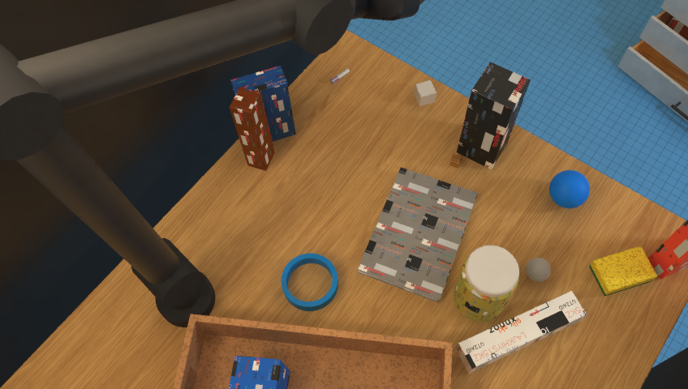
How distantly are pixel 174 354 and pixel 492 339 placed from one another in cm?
50.5

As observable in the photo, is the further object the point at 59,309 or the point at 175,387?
the point at 59,309

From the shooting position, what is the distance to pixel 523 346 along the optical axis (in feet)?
3.381

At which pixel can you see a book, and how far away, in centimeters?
[418,234], 112.4 centimeters

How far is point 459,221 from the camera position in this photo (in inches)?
44.61

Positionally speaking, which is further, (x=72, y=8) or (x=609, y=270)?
(x=609, y=270)

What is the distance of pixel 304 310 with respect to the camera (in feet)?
3.549

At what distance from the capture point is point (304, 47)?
0.696 metres

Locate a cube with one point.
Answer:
(424,92)

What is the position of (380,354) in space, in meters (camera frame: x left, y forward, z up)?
(-0.057, 1.043, -0.254)

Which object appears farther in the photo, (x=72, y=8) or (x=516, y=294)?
(x=516, y=294)

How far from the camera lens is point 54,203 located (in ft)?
3.376

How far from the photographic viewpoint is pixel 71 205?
27.20 inches

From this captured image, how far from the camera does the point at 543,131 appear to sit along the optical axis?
217.8cm

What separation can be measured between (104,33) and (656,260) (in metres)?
0.927

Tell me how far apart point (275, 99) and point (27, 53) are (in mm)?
408

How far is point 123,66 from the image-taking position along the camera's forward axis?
58.8cm

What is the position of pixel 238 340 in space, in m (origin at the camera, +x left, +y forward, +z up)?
(0.171, 1.060, -0.236)

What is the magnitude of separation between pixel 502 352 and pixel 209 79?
2.271 ft

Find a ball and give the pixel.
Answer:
(569,189)
